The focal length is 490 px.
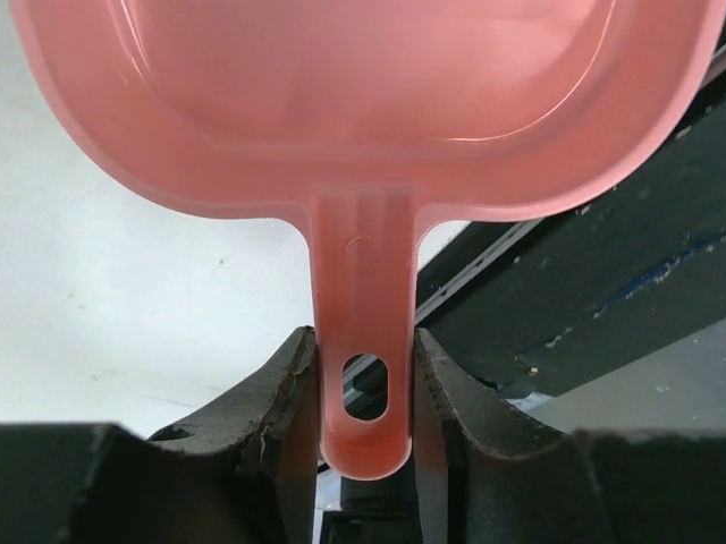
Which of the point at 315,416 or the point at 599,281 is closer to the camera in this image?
the point at 315,416

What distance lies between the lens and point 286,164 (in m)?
0.135

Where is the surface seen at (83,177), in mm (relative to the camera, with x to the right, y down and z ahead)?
(-109, -37, 193)

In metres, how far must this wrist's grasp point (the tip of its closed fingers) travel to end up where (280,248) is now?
0.089

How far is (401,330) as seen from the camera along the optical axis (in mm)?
127

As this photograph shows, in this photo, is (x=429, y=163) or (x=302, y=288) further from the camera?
(x=302, y=288)

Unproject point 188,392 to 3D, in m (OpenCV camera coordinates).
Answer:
(-0.125, 0.087, 0.354)

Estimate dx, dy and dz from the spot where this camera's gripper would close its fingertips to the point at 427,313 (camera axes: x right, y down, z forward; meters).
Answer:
(0.033, 0.003, 0.120)

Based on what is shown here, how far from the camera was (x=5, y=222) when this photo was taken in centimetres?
21.5

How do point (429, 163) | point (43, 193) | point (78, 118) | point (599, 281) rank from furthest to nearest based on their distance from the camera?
point (599, 281)
point (43, 193)
point (429, 163)
point (78, 118)

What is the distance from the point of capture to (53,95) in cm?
10.1

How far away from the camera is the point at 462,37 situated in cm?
12.6

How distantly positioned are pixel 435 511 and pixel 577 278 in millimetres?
190

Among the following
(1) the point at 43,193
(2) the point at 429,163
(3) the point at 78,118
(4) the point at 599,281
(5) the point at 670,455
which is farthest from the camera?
(4) the point at 599,281

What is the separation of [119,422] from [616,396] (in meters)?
0.387

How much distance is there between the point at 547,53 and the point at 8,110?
174 mm

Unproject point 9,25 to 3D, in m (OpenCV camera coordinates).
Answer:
(-0.104, -0.073, 0.146)

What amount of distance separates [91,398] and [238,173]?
0.316 meters

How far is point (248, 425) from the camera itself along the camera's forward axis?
0.075 m

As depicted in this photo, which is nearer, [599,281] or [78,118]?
[78,118]

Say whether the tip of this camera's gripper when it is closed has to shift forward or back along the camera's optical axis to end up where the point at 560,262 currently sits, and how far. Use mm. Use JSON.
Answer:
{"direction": "forward", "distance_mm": 80}

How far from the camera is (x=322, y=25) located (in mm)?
130

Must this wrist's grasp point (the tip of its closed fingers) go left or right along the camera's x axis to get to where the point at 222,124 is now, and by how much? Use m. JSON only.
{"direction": "left", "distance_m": 0.042}

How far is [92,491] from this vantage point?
3.2 cm

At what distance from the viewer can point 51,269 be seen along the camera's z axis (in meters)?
0.241

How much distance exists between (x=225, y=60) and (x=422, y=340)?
0.304 ft

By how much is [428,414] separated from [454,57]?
0.300ft
